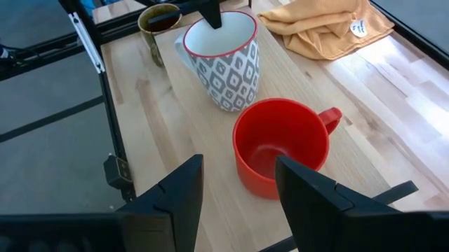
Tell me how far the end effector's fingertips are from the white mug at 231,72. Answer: 163 mm
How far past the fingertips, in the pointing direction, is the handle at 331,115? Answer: 122 mm
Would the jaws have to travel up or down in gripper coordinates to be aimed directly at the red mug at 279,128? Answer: Down
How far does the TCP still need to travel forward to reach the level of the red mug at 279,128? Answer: 144 mm
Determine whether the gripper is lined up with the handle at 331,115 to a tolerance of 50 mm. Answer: No
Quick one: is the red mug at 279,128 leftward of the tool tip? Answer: No
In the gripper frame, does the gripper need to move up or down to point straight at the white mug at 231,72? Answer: Up
